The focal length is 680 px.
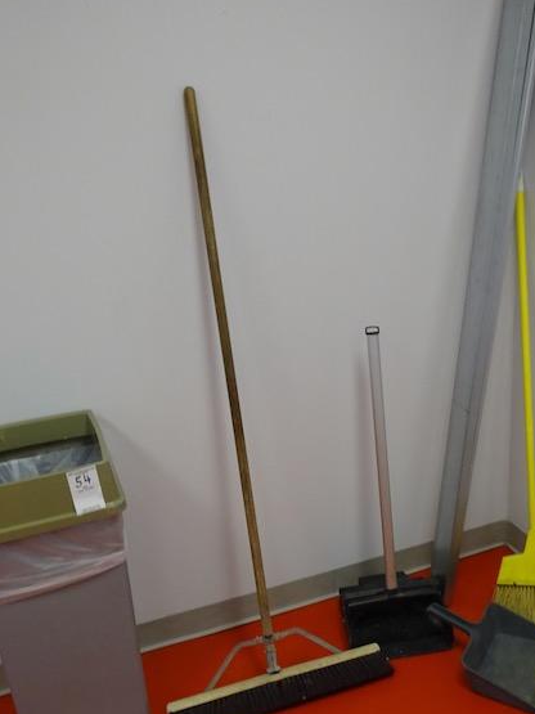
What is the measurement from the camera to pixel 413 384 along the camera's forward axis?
2.03m

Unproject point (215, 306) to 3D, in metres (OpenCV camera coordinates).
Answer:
(-0.13, -0.12, 1.72)

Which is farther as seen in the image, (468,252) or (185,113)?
(468,252)

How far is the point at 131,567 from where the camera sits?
75.6 inches

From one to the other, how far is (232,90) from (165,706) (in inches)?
62.4

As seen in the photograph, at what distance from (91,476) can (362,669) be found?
2.98 feet

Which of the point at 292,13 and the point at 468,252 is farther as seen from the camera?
the point at 468,252

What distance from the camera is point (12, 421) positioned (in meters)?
1.70

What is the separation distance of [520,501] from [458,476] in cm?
35

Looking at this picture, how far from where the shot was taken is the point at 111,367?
5.72 ft

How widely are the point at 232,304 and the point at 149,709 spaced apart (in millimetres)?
1067

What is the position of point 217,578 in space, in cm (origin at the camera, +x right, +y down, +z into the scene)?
(-15, 67, 201)

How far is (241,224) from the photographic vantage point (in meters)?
1.73

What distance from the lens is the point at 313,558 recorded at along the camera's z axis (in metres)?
2.10

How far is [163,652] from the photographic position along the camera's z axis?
1.99m

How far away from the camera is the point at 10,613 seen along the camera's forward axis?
4.83 ft

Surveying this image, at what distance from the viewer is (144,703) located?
5.47 feet

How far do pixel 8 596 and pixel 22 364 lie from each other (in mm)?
540

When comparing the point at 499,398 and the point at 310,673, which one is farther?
the point at 499,398

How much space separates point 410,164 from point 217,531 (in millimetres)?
1164

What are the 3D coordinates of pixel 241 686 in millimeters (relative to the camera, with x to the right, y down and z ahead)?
(-69, 863, 1739)
